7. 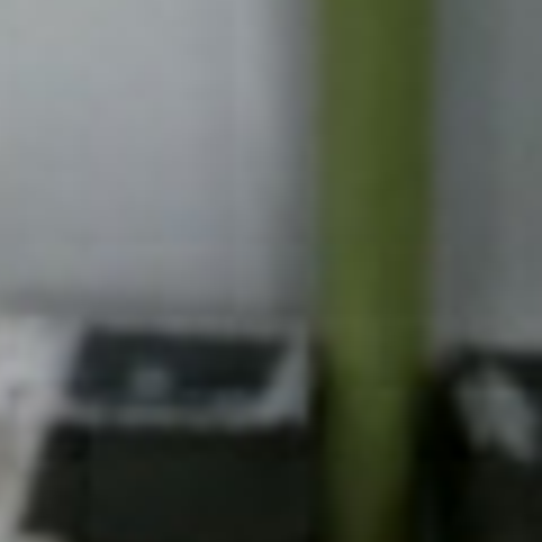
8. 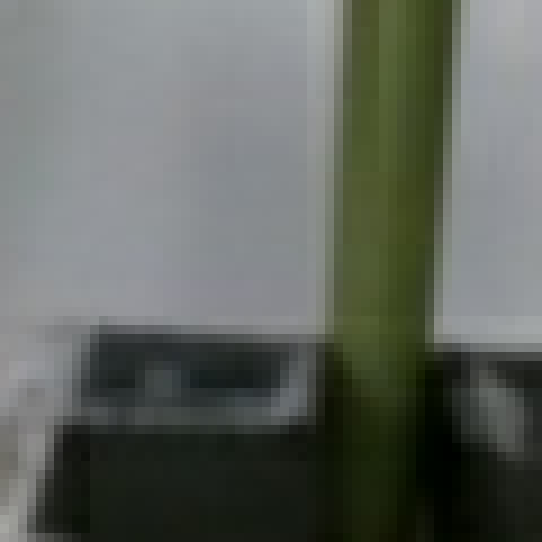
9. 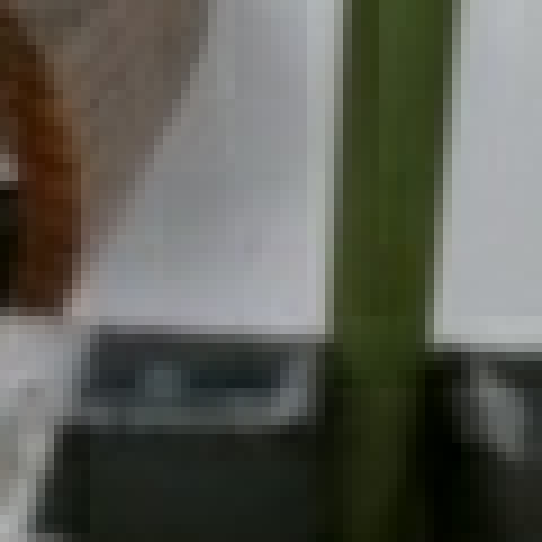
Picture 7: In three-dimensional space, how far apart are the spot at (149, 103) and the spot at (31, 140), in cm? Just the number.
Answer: 0.9
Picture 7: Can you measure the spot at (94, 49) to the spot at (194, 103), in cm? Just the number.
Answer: 0.9
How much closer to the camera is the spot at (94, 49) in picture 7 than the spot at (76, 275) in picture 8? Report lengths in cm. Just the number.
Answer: 16.8
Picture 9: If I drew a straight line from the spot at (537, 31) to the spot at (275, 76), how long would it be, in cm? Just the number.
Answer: 6.1
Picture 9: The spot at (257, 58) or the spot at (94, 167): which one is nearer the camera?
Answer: spot at (94, 167)
